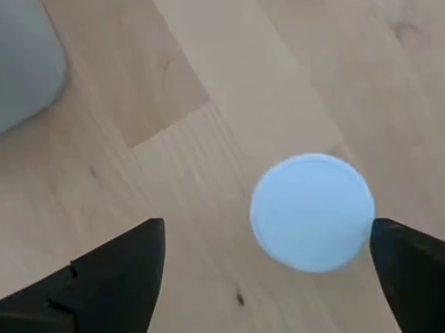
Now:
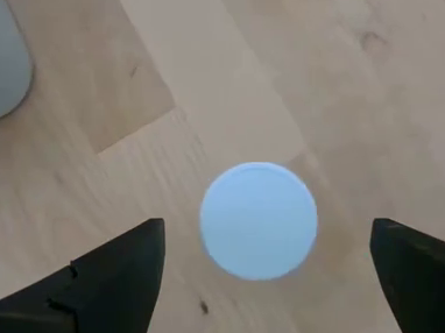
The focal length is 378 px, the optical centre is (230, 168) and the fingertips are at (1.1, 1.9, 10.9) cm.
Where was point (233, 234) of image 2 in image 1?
[290, 221]
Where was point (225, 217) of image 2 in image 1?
[281, 204]
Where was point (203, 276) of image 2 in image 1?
[241, 267]
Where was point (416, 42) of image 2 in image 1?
out of view
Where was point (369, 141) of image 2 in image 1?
[405, 132]
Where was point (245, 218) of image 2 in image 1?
[301, 204]
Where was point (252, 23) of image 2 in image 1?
[285, 18]
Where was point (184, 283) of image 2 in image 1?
[220, 274]
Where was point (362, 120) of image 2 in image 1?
[398, 112]
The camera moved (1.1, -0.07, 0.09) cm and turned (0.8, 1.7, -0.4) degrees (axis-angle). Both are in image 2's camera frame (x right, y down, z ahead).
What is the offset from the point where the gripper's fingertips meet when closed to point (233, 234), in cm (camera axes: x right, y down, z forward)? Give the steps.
Match in image 1: (290, 221)
Lens distortion: small
Without the rotation = (290, 221) rotated by (-0.8, -1.7, 0.4) degrees = (278, 227)
Disparity in x = 278 - 233 = 45 px
Pixels from centre = 278 - 230 = 48 px
Depth = (focal length * move right - pixels from centre * move ahead) / disparity = (378 * 1.1 - 48 * 0.09) / 45 = (415.8 - 4.32) / 45 = 411.48 / 45 = 9.1 cm
Right of the camera = (x - centre x) * depth / focal length = (233 - 230) * 9.1 / 378 = 0.1 cm
Down from the camera = (y - centre y) * depth / focal length = (234 - 168) * 9.1 / 378 = 1.6 cm
Offset = (right, down, depth) - fingertips = (0.1, 1.6, 9.1) - (1.1, 1.9, 10.9) = (-1.0, -0.3, -1.8) cm
Is that point where the fingertips would close? yes
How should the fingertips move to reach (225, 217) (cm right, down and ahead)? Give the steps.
Match in image 1: (281, 204)
Lens distortion: small
Without the rotation = (281, 204) rotated by (-0.8, -1.7, 0.4) degrees = (269, 210)
Disparity in x = 269 - 225 = 44 px
Pixels from centre = 269 - 230 = 39 px
Depth = (focal length * move right - pixels from centre * move ahead) / disparity = (378 * 1.1 - 39 * 0.09) / 44 = (415.8 - 3.51) / 44 = 412.29 / 44 = 9.4 cm
Right of the camera = (x - centre x) * depth / focal length = (225 - 230) * 9.4 / 378 = -0.1 cm
Down from the camera = (y - centre y) * depth / focal length = (217 - 168) * 9.4 / 378 = 1.2 cm
Offset = (right, down, depth) - fingertips = (-0.1, 1.2, 9.4) - (1.1, 1.9, 10.9) = (-1.2, -0.7, -1.5) cm
Is that point where the fingertips would close? maybe
